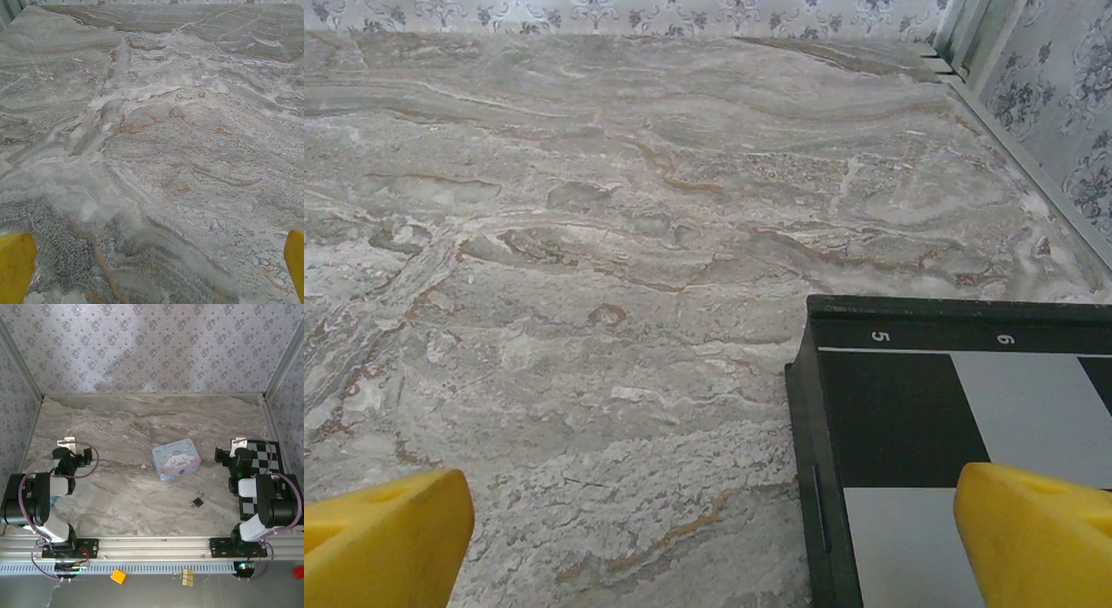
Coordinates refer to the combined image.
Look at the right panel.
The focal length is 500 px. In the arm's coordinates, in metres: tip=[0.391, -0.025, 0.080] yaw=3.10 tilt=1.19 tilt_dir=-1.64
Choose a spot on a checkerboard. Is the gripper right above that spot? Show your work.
Checkerboard: at (911, 407)
Spot straight below the gripper: (700, 576)
Gap right in the picture ≈ 0.056 m
Gap up in the picture ≈ 0.032 m
Picture right, in the arm's axes = (cos(yaw), sin(yaw)) = (cos(3.10), sin(3.10)) = (-0.999, 0.042)
Picture up, in the arm's axes = (-sin(yaw), cos(yaw)) = (-0.042, -0.999)
Move = gap right × picture right + gap up × picture up = 0.056 × (-0.999, 0.042) + 0.032 × (-0.042, -0.999) = (-0.057, -0.030) m
New position = tip + move = (0.391, -0.025) + (-0.057, -0.030) = (0.334, -0.055) m
Distance to move = √((-0.057)² + (-0.030)²) = 0.064 m
Lined up (within 0.02 m)? 0.064 ≥ 0.02, so no
